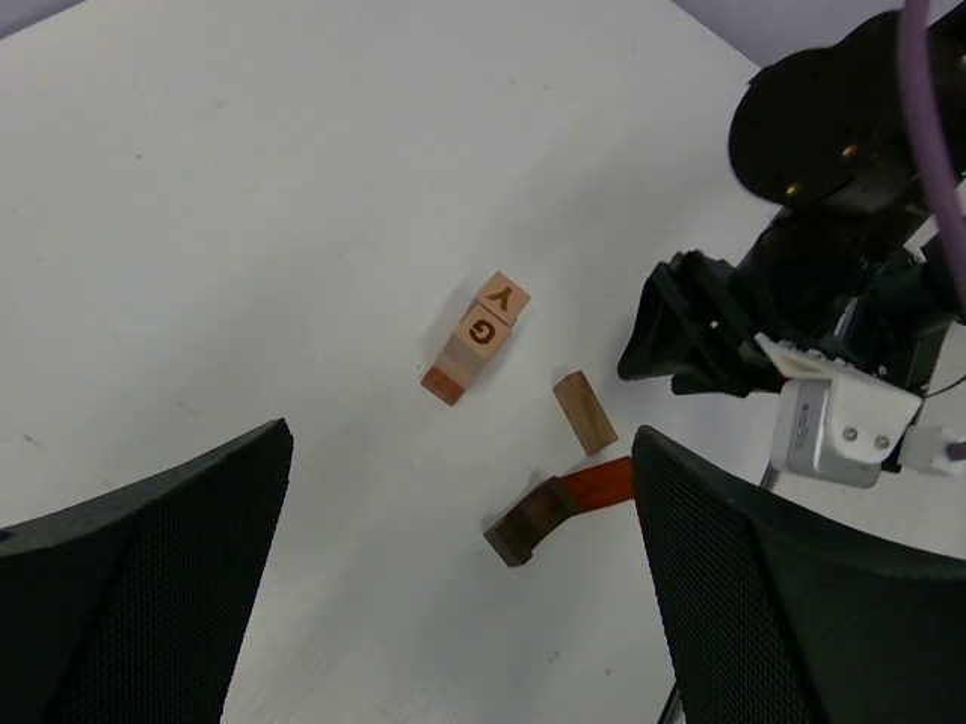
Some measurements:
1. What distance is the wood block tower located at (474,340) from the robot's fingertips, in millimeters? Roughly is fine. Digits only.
238
